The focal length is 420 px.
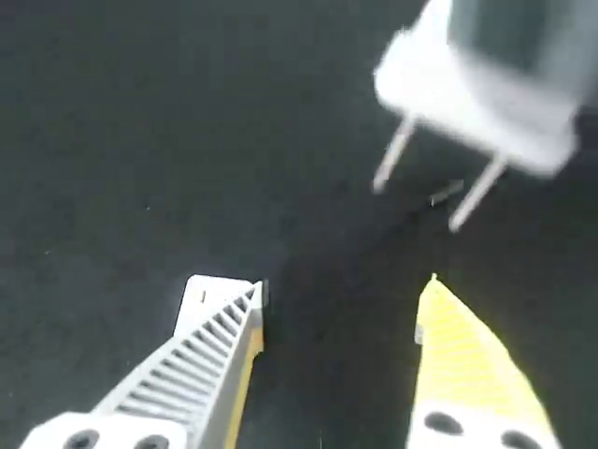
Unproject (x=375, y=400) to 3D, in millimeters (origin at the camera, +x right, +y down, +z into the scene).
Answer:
(35, 81, 193)

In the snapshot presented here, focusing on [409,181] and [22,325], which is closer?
[22,325]

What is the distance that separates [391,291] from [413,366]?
0.039m

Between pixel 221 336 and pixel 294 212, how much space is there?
150 millimetres

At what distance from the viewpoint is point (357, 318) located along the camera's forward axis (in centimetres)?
21.5

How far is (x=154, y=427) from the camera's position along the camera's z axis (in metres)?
0.074

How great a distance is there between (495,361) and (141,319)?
173 mm

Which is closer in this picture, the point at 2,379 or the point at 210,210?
the point at 2,379

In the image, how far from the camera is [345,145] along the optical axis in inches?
11.04

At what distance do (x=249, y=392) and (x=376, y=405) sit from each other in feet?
0.191

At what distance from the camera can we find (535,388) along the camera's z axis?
0.635 ft

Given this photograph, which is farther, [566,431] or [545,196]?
[545,196]

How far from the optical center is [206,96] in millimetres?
306

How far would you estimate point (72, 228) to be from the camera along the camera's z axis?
24.3 cm

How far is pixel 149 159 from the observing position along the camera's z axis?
0.272 m

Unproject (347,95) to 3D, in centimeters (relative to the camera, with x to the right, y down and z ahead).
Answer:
(3.6, -9.3, 30.7)

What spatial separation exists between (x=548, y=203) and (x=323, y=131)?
0.478 ft

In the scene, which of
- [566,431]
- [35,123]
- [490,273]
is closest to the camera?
[566,431]

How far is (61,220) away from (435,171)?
0.748 feet

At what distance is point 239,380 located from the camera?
103 millimetres

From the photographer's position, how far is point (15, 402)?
191mm

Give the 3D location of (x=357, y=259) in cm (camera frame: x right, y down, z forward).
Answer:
(3.3, 2.0, 23.3)

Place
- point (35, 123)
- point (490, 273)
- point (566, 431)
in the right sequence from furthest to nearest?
point (35, 123)
point (490, 273)
point (566, 431)
